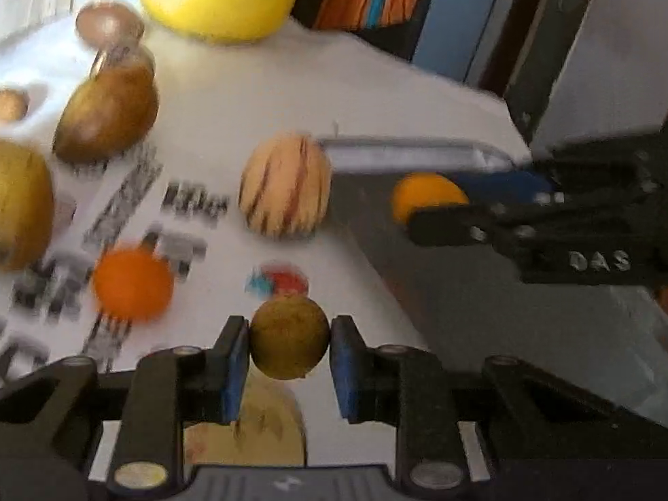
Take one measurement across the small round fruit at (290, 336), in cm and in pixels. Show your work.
Physical size ≈ 2.3 cm
Edges: (290, 294), (290, 378)
Size in pixels = 378 - 294 = 84 px
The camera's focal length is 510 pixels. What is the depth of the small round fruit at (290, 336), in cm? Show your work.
Depth = focal length × physical size / size in pixels = 510 × 2.3 / 84 = 14.0 cm
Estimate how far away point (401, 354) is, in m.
0.10
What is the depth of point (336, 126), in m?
0.41
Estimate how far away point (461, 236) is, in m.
0.20
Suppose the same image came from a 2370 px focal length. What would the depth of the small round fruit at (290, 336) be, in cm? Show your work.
Depth = focal length × physical size / size in pixels = 2370 × 2.3 / 84 = 64.9 cm
